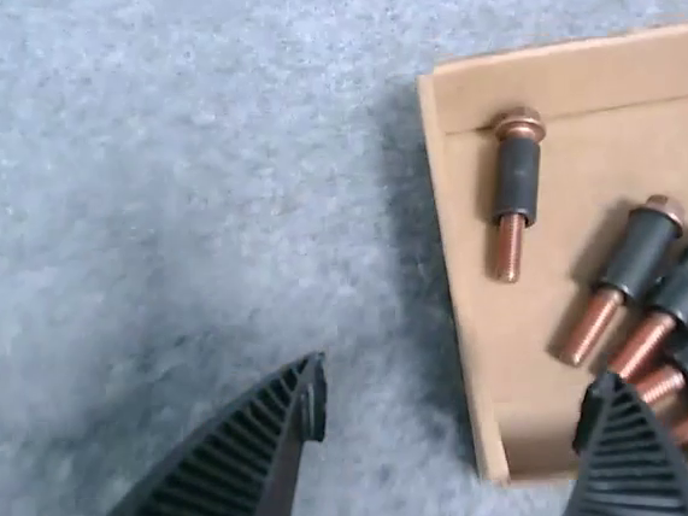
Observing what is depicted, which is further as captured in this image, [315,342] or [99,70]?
[99,70]

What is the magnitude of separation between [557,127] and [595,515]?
186mm

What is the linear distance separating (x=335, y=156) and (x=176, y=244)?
0.08 m

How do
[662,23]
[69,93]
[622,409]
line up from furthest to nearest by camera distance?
[69,93], [662,23], [622,409]

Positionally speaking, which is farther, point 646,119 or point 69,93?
point 69,93

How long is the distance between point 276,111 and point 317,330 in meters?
0.11

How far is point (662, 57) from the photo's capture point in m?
0.21

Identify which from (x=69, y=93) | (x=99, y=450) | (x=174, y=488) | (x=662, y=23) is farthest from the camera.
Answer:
(x=69, y=93)

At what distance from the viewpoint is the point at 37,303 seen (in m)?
0.24

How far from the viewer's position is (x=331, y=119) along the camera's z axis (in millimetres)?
257

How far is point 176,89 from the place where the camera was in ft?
0.91

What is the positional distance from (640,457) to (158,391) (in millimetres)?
179

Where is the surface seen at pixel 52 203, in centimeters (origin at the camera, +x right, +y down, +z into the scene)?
(-13.6, -2.6, 26.3)

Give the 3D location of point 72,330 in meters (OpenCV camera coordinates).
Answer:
(-0.114, 0.031, 0.236)

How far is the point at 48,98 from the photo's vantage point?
0.29 m

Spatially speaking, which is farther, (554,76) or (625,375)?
(554,76)

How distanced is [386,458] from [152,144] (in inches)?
7.14

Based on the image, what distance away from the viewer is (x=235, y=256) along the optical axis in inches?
9.32

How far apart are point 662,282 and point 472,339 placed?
0.08 m

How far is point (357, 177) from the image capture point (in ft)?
0.80

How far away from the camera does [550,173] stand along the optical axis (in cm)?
22.6

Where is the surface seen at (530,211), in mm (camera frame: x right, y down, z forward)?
(72, -18, 206)

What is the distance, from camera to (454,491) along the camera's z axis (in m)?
0.19
